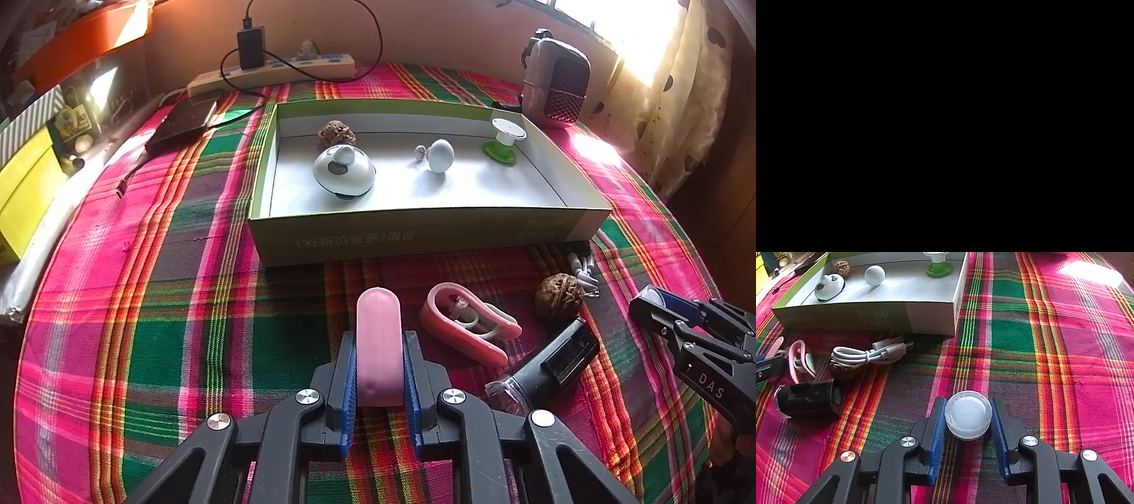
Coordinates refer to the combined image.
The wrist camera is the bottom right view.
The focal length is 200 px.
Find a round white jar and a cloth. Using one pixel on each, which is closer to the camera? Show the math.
Round white jar: pixel (967, 414), depth: about 11.0 cm
Cloth: pixel (1064, 347), depth: about 16.2 cm
Depths: 11.0 < 16.2
Answer: round white jar
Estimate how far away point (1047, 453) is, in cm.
6.8
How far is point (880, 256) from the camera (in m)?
0.25
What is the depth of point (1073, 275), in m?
0.25
